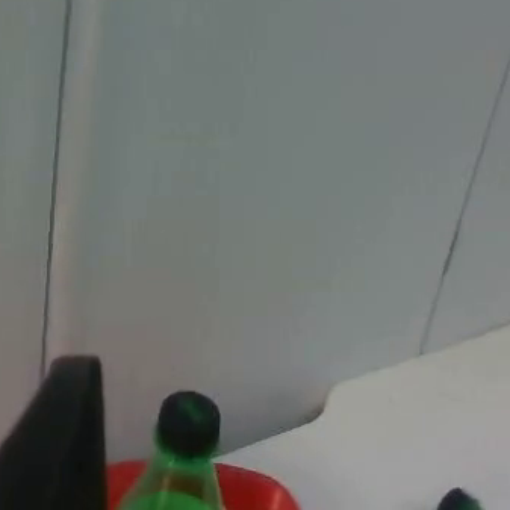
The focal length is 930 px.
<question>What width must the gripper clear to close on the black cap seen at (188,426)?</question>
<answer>Roughly 2.8 cm.</answer>
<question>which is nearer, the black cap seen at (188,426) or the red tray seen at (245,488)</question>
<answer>The black cap is closer.</answer>
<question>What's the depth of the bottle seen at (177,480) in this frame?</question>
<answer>Somewhere near 44.3 cm.</answer>
